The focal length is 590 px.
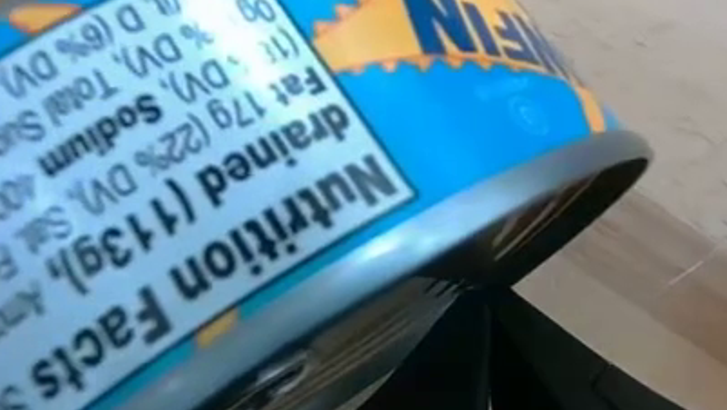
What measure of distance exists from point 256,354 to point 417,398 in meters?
0.019

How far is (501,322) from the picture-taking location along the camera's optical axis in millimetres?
87

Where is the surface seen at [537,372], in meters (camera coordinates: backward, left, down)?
(-0.071, -0.022, 0.021)

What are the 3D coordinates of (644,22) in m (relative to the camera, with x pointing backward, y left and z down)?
(-0.112, -0.056, -0.036)

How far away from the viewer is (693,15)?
11.0cm

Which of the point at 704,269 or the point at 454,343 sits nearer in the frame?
the point at 454,343

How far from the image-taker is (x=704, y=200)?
107 millimetres

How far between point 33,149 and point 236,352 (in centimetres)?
3.0

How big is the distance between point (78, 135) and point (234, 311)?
0.081ft

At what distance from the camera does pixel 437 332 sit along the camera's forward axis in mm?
84

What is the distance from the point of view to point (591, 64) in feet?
0.373

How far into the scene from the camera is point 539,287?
0.113m

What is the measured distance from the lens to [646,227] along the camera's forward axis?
109mm

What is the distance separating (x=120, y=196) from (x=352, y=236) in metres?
0.024

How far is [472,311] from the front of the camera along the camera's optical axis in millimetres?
92

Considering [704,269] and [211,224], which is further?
[704,269]

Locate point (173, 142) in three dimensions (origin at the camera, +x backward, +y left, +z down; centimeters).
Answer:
(-6.5, 1.9, -0.6)

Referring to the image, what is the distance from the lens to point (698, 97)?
109 mm

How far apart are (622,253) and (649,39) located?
4.3 cm

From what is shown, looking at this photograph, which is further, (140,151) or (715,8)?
(715,8)

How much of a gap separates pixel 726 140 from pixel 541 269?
4.4 centimetres
